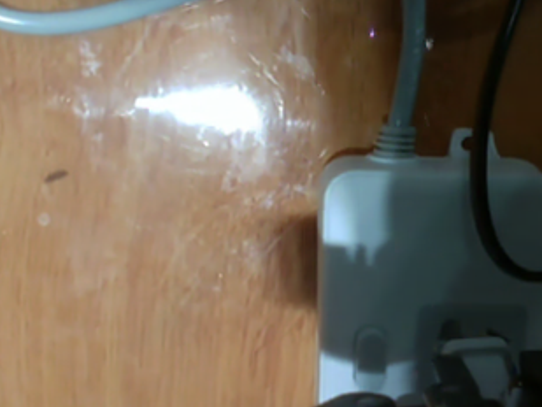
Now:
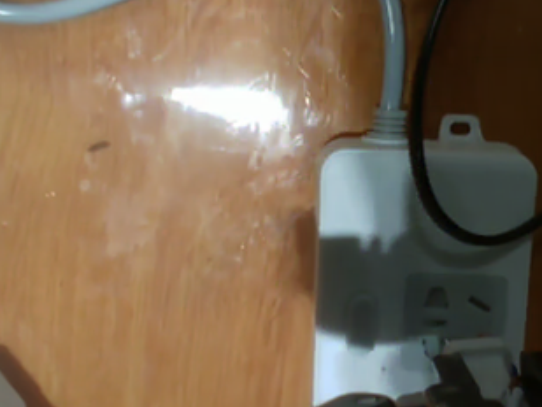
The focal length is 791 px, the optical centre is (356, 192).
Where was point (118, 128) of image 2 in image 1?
[76, 155]
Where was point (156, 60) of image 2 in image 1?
[114, 77]
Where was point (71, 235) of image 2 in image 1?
[33, 274]
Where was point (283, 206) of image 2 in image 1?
[262, 228]
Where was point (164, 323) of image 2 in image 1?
[141, 362]
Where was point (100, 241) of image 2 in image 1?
[66, 278]
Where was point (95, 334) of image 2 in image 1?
[67, 377]
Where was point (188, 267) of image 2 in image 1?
[163, 300]
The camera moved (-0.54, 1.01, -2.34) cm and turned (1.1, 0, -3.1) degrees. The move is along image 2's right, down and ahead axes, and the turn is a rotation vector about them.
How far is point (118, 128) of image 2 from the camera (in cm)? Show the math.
Same point in image 1: (76, 155)
Lens distortion: small
With the camera's turn undone = (76, 155) rotated by (-1.1, 0, 3.1) degrees = (78, 155)
Shift in x = 78 - 118 = -40 px
Pixels from centre = 78 - 356 = -278 px
Depth = (focal length · move right - pixels from centre · move ahead) / shift = (791 · (-0.54) - (-278) · (-2.34)) / (-40) = (-427.14 - 650.52) / (-40) = -1077.66 / (-40) = 26.9 cm
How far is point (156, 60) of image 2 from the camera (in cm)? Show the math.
Same point in image 1: (114, 77)
Lens distortion: small
With the camera's turn undone = (114, 77) rotated by (-1.1, 0, 3.1) degrees = (121, 80)
Shift in x = 121 - 156 = -35 px
Pixels from centre = 121 - 356 = -235 px
Depth = (focal length · move right - pixels from centre · move ahead) / shift = (791 · (-0.54) - (-235) · (-2.34)) / (-35) = (-427.14 - 549.9) / (-35) = -977.04 / (-35) = 27.9 cm
